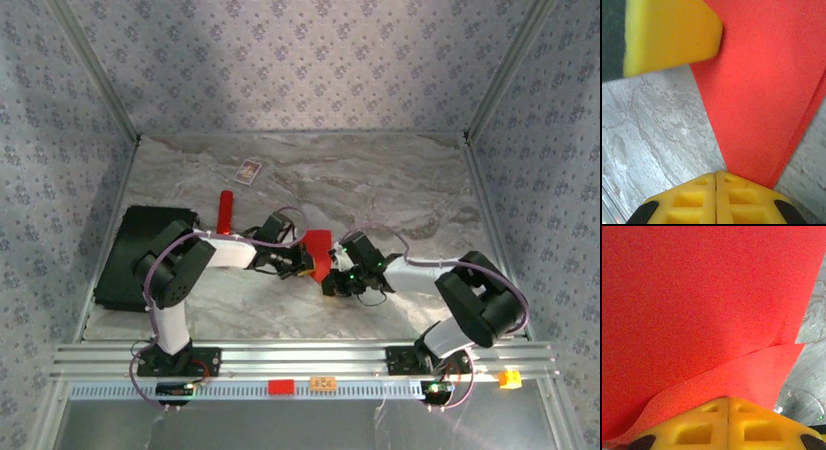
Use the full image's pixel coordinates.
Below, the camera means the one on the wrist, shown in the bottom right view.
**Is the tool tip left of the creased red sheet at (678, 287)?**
No

